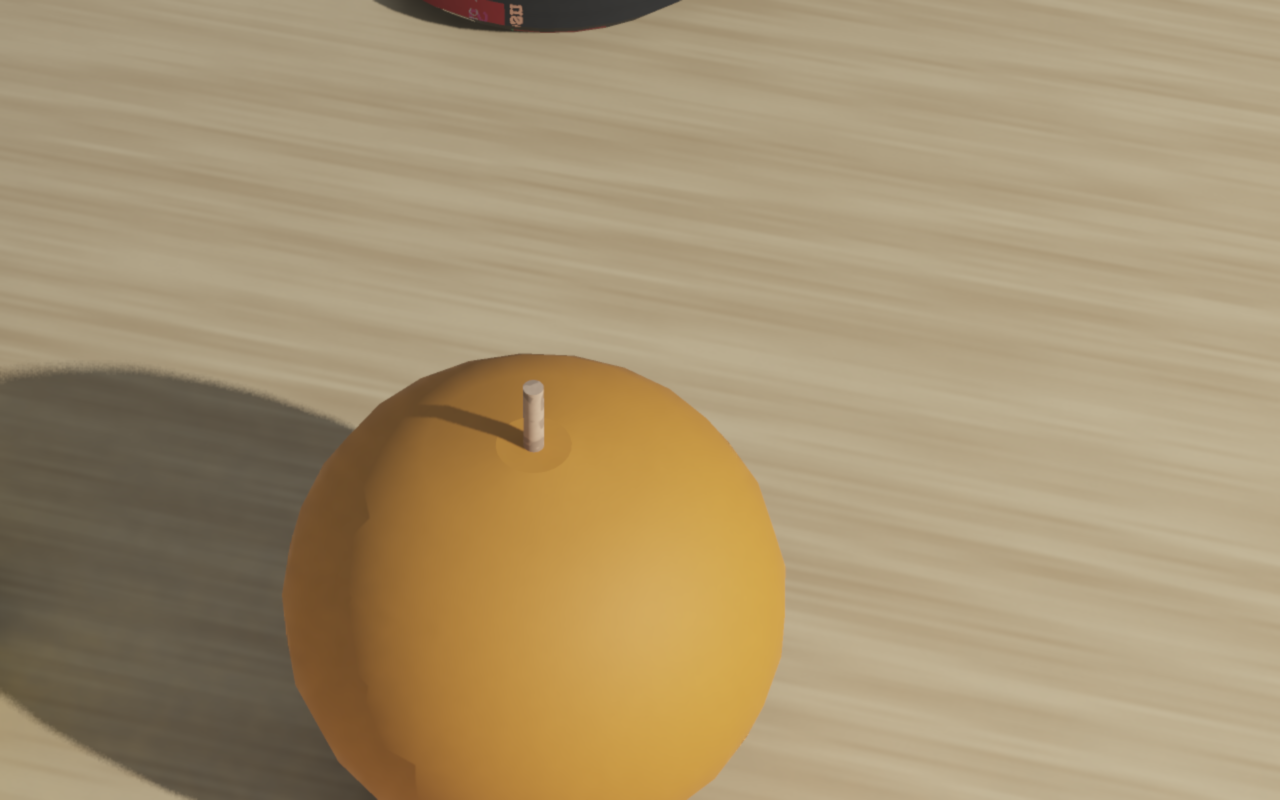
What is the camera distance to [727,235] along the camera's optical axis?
482 mm

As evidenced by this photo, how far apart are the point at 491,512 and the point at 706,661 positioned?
0.105 ft

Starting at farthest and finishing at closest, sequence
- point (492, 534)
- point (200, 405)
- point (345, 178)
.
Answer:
point (345, 178) > point (200, 405) > point (492, 534)

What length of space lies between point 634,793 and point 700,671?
0.059ft

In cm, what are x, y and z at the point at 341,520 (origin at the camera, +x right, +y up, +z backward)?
(-3.7, -1.5, -37.2)

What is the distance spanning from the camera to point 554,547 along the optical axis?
36.1 cm

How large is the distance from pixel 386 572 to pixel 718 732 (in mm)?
46

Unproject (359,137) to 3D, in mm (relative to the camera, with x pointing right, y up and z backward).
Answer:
(-46, 43, -497)

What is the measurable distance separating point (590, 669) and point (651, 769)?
18 mm

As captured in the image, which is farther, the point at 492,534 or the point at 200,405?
the point at 200,405

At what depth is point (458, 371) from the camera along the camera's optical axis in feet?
1.263

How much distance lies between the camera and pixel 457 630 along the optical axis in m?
0.360

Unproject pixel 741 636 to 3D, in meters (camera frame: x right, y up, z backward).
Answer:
(0.013, -0.029, -0.372)

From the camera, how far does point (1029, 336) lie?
1.535 feet

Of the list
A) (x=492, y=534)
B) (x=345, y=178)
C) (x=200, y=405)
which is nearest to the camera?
(x=492, y=534)

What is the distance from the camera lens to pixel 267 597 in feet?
1.409

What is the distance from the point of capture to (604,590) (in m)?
0.361

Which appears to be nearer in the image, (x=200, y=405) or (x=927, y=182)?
(x=200, y=405)

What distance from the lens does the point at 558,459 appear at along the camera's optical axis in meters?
0.368

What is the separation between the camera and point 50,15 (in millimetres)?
516

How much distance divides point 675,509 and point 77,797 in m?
0.096

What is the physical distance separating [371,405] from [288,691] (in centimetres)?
5.5

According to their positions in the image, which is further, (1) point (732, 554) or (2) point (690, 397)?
(2) point (690, 397)
